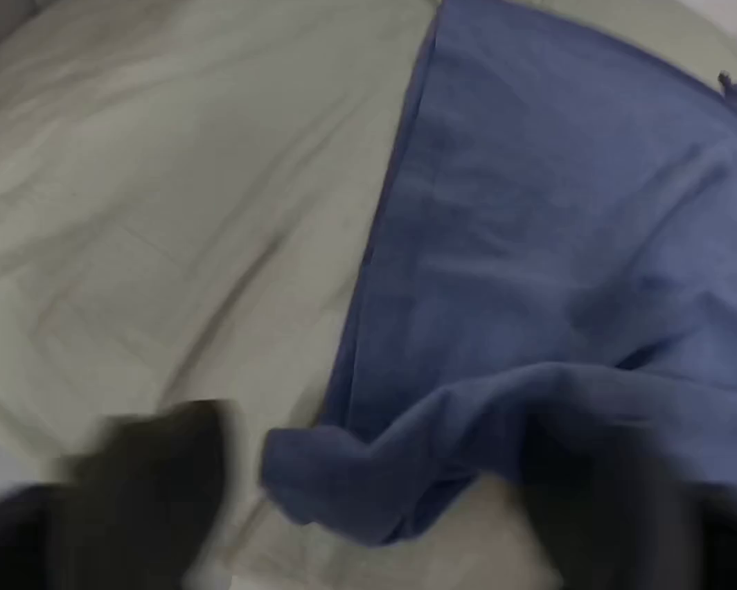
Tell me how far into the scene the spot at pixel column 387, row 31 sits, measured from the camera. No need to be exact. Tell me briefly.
About 0.27 metres from the camera.
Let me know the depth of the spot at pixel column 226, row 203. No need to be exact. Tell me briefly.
0.18 metres.
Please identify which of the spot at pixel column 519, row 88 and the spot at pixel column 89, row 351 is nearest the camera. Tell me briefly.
The spot at pixel column 89, row 351, I think.
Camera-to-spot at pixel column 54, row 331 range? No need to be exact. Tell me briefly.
It's 0.14 metres away.
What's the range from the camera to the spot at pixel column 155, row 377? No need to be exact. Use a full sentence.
The spot at pixel column 155, row 377 sits about 0.14 metres away.
